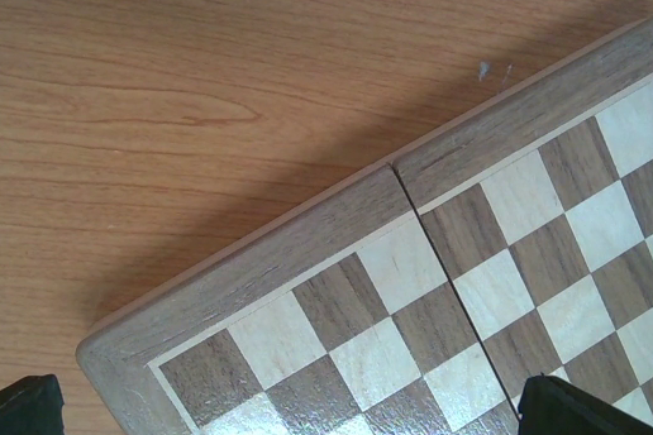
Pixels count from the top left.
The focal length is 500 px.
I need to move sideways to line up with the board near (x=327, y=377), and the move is 15 mm to the right.
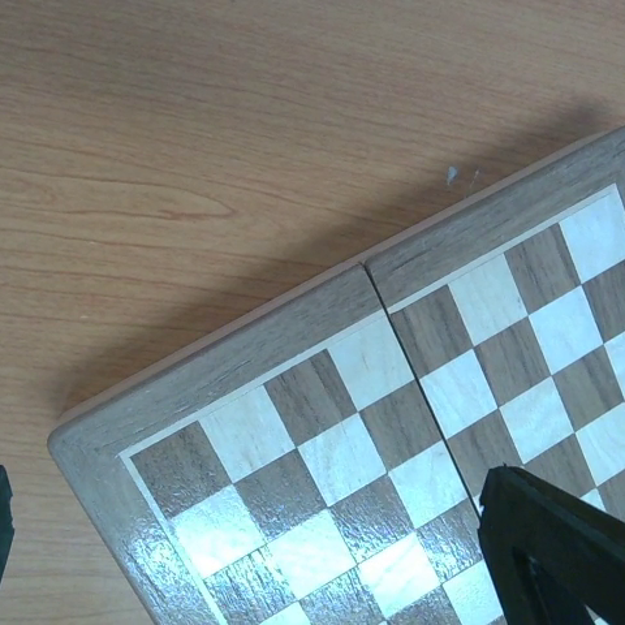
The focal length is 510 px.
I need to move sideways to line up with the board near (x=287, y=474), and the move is 17 mm to the right.
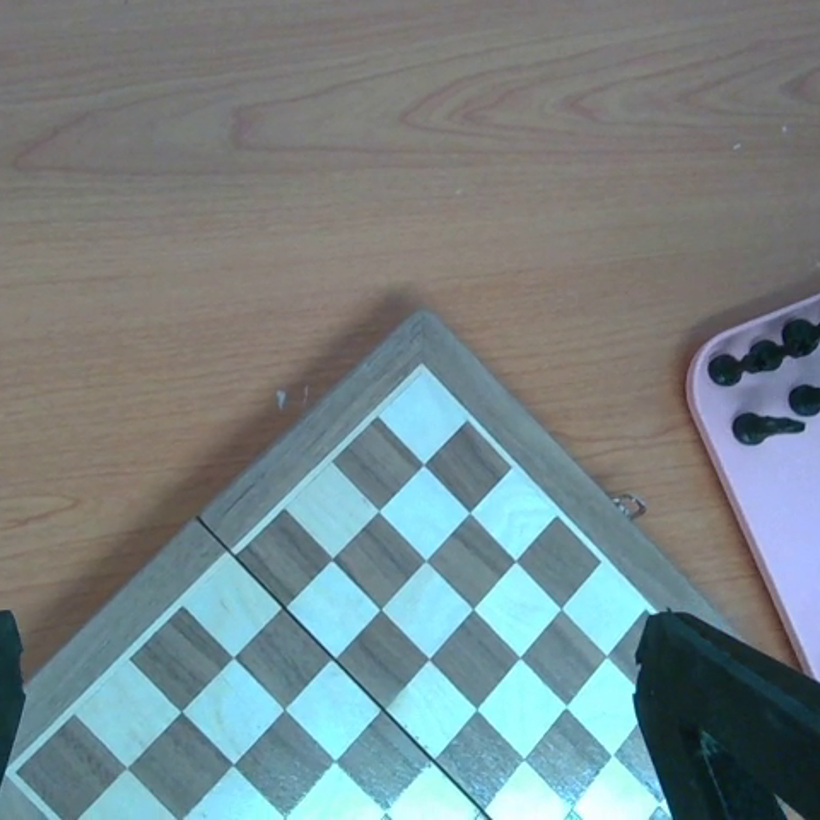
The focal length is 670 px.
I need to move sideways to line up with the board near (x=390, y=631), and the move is 27 mm to the right.
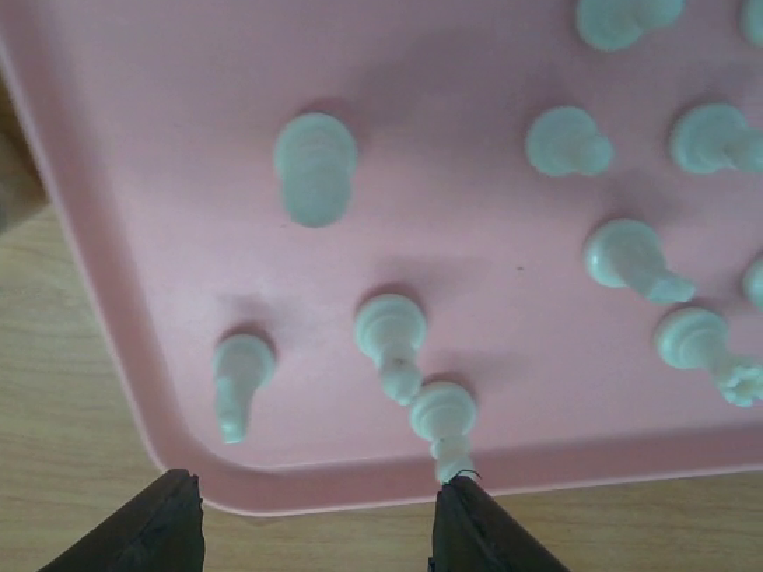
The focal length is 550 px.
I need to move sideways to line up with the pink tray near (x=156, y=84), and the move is 40 mm to the left.
